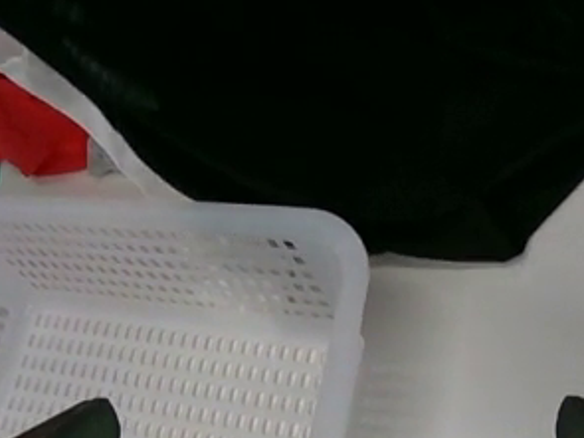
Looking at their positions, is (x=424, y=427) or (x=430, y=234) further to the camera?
(x=430, y=234)

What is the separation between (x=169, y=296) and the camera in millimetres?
508

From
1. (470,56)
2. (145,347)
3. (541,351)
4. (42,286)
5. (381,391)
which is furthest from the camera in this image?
(42,286)

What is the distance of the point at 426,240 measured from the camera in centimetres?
45.3

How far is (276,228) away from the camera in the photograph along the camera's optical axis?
1.314 feet

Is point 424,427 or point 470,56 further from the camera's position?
point 470,56

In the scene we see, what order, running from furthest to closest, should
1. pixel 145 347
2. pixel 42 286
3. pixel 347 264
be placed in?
pixel 42 286
pixel 145 347
pixel 347 264

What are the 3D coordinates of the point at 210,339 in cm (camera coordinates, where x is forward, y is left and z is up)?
(50.6, 5.3, -8.0)

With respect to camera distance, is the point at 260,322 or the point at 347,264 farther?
the point at 260,322

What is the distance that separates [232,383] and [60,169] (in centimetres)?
24.6

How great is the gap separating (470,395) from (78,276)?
0.898ft

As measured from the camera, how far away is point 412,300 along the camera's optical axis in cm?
46.1

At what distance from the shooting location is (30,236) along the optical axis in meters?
0.505

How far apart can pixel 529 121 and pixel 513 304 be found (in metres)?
0.110

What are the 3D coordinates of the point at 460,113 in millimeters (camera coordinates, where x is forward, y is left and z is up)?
(476, -102, 63)

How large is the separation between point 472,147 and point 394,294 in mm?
99

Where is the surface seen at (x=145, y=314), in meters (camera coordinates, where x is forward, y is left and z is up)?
(0.536, 0.101, -0.066)

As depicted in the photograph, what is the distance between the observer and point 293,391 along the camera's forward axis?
0.464 metres

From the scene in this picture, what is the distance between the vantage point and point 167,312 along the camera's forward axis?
52.5cm

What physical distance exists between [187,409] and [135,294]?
0.283 ft

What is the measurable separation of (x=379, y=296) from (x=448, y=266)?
0.151 ft

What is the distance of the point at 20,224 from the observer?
49.7 centimetres

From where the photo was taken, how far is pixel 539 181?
1.466 ft
